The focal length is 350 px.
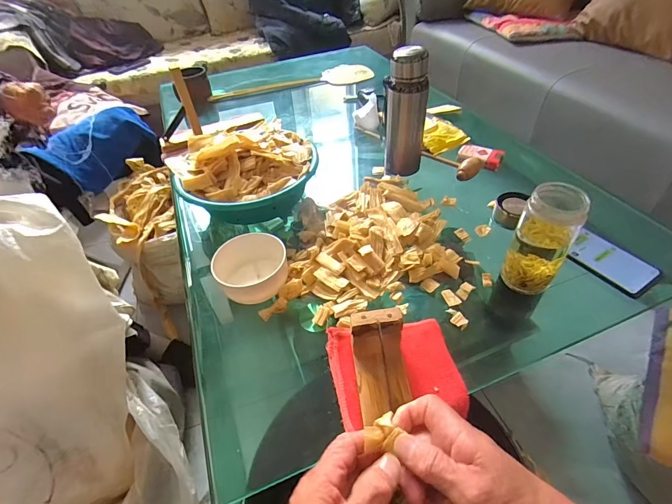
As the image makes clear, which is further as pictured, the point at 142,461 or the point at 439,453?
the point at 142,461

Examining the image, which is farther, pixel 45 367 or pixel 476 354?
pixel 476 354

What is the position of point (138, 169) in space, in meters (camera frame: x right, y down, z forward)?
(-0.560, -0.233, 1.006)

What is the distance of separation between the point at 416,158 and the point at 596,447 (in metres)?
0.73

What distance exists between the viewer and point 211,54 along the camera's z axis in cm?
151.2

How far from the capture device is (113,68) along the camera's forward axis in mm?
1441

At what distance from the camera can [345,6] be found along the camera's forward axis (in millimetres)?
1531

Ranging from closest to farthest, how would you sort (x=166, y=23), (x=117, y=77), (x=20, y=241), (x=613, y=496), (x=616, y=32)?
1. (x=20, y=241)
2. (x=613, y=496)
3. (x=616, y=32)
4. (x=117, y=77)
5. (x=166, y=23)

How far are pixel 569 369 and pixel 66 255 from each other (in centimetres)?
109.0

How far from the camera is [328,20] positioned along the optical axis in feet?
4.82

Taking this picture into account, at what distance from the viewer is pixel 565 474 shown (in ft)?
2.50

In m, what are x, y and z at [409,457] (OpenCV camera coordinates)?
(0.056, 0.158, 0.272)

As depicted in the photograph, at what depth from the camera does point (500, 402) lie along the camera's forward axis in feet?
2.79

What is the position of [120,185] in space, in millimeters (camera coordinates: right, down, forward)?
(-613, -188, 1007)

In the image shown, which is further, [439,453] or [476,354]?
[476,354]

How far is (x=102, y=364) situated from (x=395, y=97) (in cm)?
68.3

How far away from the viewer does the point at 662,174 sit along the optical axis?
0.78 metres

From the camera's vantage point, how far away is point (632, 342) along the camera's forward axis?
0.88 meters

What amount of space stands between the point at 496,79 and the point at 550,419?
3.239ft

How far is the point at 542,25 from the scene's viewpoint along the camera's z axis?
1105 mm

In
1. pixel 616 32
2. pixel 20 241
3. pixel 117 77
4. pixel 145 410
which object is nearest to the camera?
pixel 20 241

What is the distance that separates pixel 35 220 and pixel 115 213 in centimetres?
41.5

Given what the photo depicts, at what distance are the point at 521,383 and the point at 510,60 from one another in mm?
936
